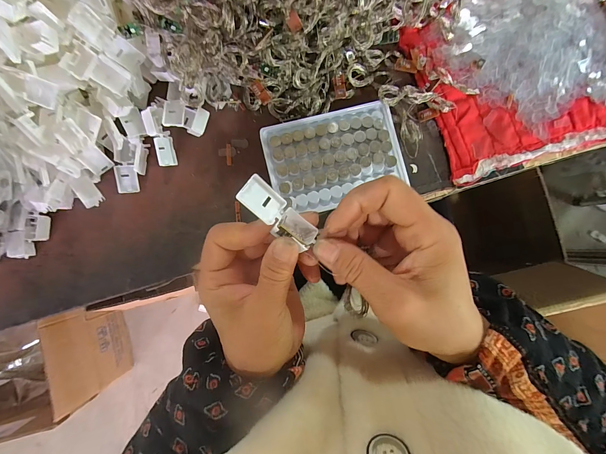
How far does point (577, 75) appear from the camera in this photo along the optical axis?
0.980 ft

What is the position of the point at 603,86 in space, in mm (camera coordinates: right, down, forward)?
(308, -144, 301)

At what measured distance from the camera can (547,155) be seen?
1.000ft

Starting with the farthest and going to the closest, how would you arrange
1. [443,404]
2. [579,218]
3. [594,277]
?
[579,218]
[594,277]
[443,404]

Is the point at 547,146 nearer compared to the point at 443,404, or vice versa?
the point at 443,404

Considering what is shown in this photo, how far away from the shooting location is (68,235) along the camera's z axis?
0.982 ft

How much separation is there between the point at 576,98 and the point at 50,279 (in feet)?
1.862

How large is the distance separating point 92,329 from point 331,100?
0.930 metres

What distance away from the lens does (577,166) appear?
935 millimetres

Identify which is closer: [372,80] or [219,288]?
[219,288]

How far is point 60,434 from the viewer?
1.003m

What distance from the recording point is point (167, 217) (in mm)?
306

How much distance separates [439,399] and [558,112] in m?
0.309

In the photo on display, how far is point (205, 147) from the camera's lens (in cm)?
30.6

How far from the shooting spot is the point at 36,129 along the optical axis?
0.794 feet

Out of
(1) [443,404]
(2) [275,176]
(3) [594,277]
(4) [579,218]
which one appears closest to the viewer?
(1) [443,404]

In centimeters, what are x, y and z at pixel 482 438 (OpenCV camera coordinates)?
(9.6, 11.4, 15.8)

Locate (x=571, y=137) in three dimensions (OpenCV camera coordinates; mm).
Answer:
(275, -91, 302)

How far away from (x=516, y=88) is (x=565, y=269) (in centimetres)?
50.4

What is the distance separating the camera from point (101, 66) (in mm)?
254

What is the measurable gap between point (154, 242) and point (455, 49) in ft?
1.207

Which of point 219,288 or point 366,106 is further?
point 366,106

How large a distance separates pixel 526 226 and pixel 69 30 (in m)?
1.007
